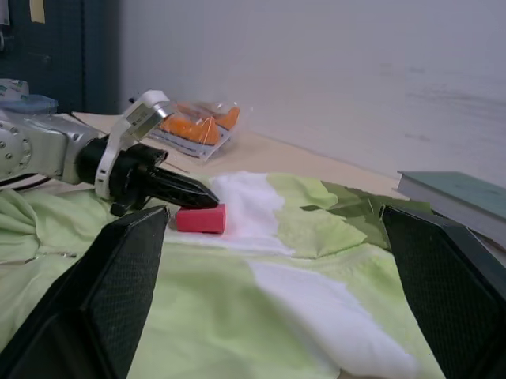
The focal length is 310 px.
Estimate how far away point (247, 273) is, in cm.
21.2
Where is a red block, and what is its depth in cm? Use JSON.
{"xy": [190, 220], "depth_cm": 31.8}
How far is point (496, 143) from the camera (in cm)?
59.9
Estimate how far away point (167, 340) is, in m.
0.175
